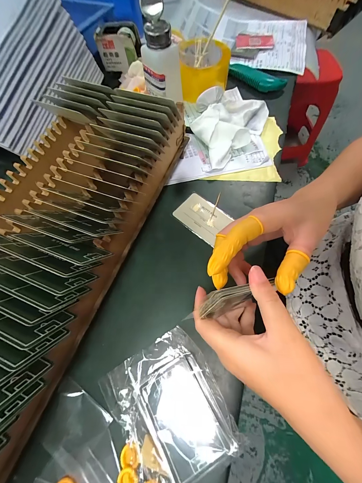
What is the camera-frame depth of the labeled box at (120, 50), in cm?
41.7
